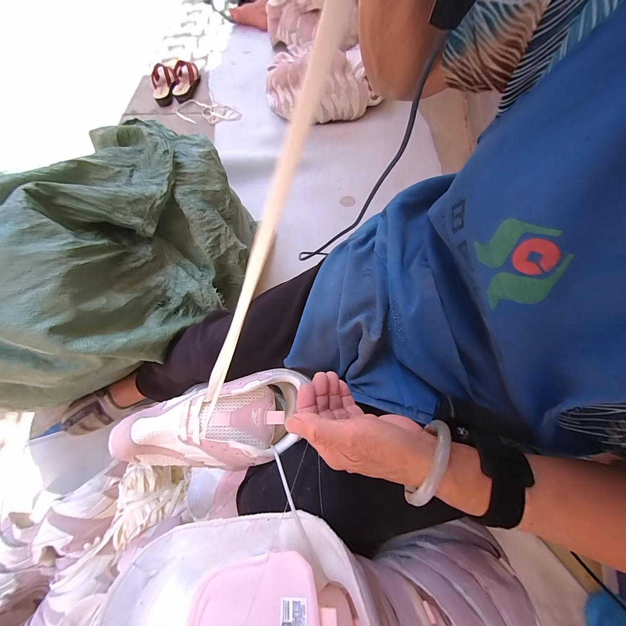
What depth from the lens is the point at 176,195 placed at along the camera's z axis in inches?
20.34

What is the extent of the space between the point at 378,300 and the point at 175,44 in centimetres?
186.8

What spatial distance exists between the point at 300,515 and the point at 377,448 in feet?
0.457

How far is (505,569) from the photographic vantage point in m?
0.292

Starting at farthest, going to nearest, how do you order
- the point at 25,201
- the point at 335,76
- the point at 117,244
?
the point at 335,76, the point at 117,244, the point at 25,201

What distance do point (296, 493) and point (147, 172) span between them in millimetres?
593

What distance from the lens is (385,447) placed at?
7.92 inches

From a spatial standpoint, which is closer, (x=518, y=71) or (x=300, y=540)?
(x=518, y=71)

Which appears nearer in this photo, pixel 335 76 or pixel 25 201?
pixel 25 201

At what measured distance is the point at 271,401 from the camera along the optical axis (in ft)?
1.141

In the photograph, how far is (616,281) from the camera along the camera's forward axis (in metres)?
0.168

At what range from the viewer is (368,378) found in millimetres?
359

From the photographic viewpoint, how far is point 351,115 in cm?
105.0

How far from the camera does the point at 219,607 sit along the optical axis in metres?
0.250

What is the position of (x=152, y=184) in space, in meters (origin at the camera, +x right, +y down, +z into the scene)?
(-0.302, -0.243, 0.518)

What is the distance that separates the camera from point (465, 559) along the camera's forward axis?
286mm

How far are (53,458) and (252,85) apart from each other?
1.514m

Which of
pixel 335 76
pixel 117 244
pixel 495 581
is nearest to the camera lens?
pixel 495 581

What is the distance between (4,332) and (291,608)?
0.444 metres

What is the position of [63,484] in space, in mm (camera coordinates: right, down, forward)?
(-578, 397, 634)

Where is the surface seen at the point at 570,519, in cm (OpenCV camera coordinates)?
(17.0, 13.7, 18.1)

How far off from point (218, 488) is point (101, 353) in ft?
1.057

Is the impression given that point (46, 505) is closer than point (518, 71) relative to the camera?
No
